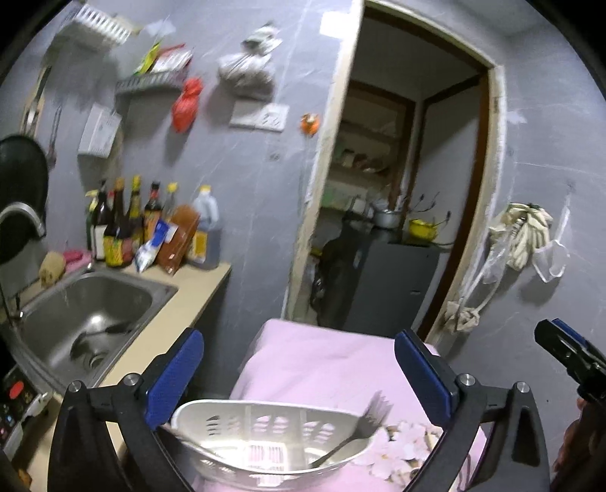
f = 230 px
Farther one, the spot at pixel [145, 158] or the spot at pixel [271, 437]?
Of the spot at pixel [145, 158] and the spot at pixel [271, 437], the more distant from the viewpoint is the spot at pixel [145, 158].
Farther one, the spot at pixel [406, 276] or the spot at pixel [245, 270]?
Of the spot at pixel [406, 276] and the spot at pixel [245, 270], the more distant from the viewpoint is the spot at pixel [406, 276].
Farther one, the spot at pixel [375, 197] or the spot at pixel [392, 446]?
Of the spot at pixel [375, 197] and the spot at pixel [392, 446], the more distant from the viewpoint is the spot at pixel [375, 197].
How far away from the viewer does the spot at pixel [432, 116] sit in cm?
The image puts the spot at pixel [432, 116] at a depth of 136.4 centimetres.
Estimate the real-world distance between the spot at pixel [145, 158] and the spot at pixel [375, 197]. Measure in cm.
The vector from the spot at pixel [145, 158] to the spot at pixel [375, 197] has a length of 185.8 centimetres.
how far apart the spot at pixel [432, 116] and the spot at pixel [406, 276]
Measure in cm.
As the crow flies, the spot at pixel [432, 116] to the spot at pixel [406, 276] is 134.5 centimetres.
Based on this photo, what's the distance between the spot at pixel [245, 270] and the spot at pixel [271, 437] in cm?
Going straight from the spot at pixel [245, 270] to the spot at pixel [271, 437] covers 61.0 centimetres.
